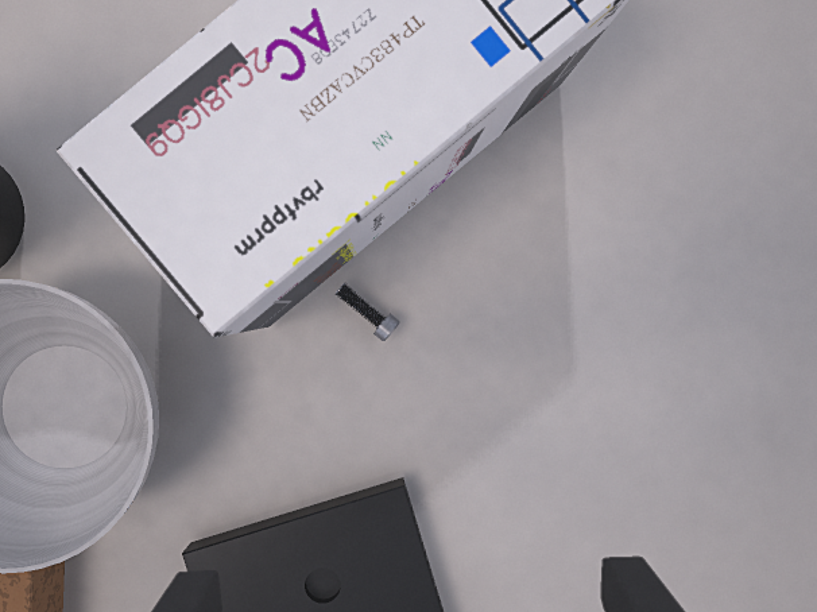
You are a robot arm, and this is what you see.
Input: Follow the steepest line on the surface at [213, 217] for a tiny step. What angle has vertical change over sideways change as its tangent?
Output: 0°
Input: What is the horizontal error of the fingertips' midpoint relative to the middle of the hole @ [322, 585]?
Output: 5.3 cm
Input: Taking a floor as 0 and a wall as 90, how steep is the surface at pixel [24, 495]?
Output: 47°
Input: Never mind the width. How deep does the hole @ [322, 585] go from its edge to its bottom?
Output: 0.3 cm
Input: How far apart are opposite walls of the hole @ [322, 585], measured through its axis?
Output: 1.2 cm
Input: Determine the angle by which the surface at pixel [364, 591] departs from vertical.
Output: 90°
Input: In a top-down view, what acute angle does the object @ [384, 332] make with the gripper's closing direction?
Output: 42°
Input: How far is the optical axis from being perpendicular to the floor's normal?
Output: 88°
